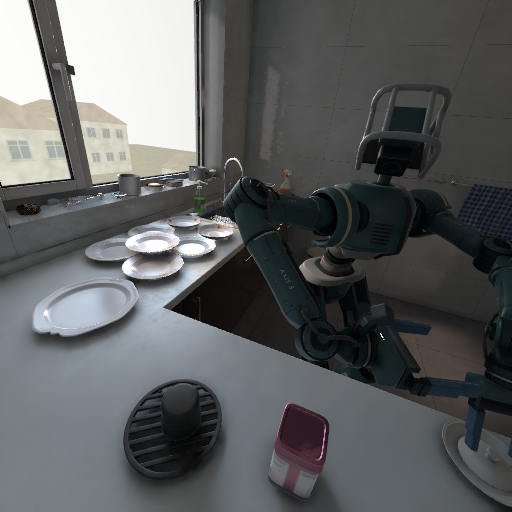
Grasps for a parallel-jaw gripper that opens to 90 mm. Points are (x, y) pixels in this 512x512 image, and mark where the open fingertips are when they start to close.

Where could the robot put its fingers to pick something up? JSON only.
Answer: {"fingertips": [[274, 429], [328, 455]]}

